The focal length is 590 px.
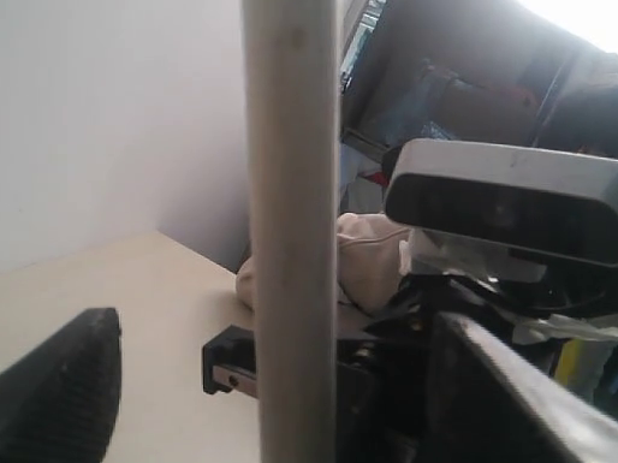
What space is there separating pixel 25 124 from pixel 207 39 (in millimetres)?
321

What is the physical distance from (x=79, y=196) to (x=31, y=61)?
0.707 feet

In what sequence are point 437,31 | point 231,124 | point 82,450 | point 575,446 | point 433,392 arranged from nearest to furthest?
point 575,446
point 82,450
point 433,392
point 231,124
point 437,31

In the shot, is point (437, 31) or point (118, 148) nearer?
point (118, 148)

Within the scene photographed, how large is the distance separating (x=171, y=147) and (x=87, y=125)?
0.686 ft

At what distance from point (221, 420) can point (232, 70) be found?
0.560 m

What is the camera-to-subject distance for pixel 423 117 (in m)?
3.995

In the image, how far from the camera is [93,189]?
73.7cm

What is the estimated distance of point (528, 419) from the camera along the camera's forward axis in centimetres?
8.4

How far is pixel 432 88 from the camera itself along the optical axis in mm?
3938

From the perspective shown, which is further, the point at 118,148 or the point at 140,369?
the point at 118,148

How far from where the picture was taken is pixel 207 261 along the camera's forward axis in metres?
0.946

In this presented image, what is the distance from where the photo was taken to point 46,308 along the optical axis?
63.3 cm

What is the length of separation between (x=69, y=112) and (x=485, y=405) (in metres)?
0.620

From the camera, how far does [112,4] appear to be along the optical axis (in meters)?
0.601

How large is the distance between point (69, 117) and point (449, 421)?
0.610m

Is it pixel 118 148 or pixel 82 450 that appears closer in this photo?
pixel 82 450

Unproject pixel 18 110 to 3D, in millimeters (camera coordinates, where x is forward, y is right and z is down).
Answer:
(557, -281, -117)

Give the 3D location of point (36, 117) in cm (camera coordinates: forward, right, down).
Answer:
(58.4, -27.6, -11.6)

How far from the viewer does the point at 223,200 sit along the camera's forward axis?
1156 millimetres

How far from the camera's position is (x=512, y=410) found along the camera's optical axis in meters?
0.088

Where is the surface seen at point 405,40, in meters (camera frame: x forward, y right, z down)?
(3.855, 0.633, -1.252)

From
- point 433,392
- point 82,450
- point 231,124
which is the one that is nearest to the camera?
point 82,450
